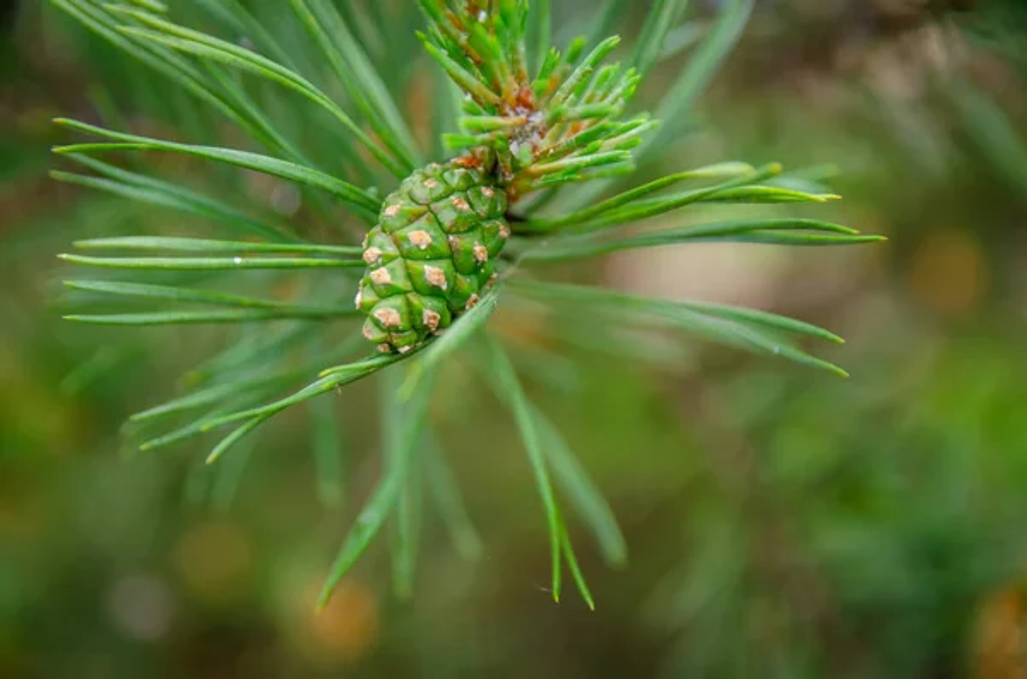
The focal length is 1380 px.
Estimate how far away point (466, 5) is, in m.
0.21
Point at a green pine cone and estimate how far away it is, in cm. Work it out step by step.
Pixel: (430, 253)
Endpoints: (379, 349), (476, 170)
Apparent span = √((476 - 379)² + (349 - 170)²) = 204 px
Actual span ≈ 3.2 cm
Distance = focal length · actual span / apparent span = 1380 · 3.2 / 204 = 21.6 cm
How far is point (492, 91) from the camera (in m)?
0.22
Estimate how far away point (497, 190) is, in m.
0.23
